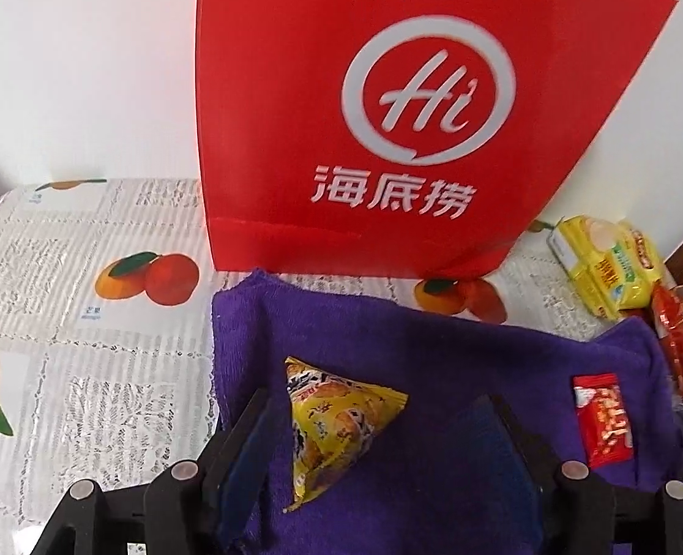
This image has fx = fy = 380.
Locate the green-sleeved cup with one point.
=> not in this picture
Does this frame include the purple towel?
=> yes
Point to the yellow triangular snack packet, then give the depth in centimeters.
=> (334, 429), 15 cm
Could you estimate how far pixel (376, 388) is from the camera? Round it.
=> 21 cm
